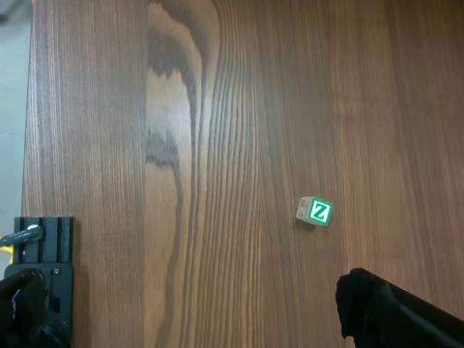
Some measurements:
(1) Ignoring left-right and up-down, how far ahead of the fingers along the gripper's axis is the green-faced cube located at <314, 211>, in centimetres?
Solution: ~26.7 cm
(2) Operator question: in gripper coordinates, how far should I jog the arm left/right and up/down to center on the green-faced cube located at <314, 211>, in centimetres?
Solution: 15.1 cm to the right and 14.4 cm down
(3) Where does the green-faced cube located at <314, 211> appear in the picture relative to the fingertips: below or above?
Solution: above
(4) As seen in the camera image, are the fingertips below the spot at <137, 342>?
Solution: no
